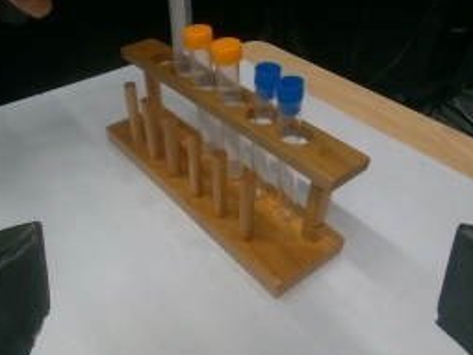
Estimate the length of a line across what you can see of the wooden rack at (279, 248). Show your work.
Actual size: about 20.9 cm
Opposite edges: (127, 118), (341, 237)
Size in pixels = sqrt((341 - 127)^2 + (237 - 118)^2) = 245 px
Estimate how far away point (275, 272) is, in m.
0.268
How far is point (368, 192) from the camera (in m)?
0.344
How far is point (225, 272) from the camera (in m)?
0.288
